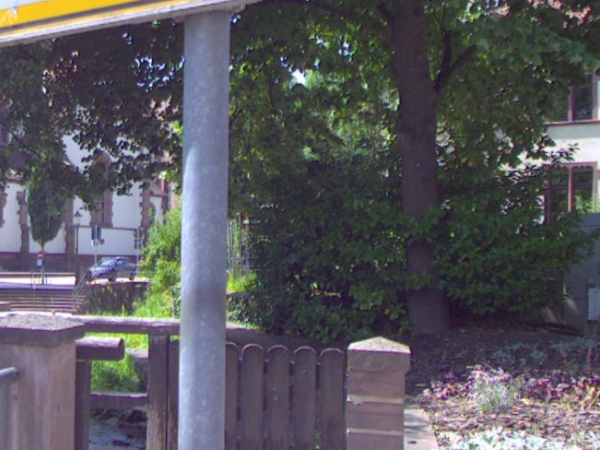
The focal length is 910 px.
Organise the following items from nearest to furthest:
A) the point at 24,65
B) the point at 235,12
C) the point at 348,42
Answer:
the point at 235,12, the point at 24,65, the point at 348,42

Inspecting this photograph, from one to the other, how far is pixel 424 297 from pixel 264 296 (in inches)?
134

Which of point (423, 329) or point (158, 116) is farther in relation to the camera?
point (158, 116)

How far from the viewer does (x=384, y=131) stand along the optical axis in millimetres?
14438

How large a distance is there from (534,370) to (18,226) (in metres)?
58.9

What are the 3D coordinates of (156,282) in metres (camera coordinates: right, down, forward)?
(-3.34, 1.30, 21.35)

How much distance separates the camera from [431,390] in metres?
8.46

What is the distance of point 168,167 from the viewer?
16144mm

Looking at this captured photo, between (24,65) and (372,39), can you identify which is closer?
(24,65)

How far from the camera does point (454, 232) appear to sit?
13326mm

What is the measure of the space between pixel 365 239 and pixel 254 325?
4460 mm

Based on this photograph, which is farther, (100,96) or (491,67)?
(491,67)

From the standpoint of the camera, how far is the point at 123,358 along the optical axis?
57.6 ft

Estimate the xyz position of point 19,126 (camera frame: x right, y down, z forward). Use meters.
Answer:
(-5.02, -1.74, 16.01)

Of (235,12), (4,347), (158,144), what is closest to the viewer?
(235,12)

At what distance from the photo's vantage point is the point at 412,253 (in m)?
13.2

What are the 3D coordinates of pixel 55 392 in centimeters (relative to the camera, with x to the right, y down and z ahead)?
(-484, 325, 1786)

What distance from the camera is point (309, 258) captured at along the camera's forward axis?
14.0 meters

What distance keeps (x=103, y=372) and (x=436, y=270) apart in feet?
22.2

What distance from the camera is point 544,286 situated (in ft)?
44.3

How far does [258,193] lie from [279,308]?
3.12m

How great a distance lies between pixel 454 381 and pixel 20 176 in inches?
366

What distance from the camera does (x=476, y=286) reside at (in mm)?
12540
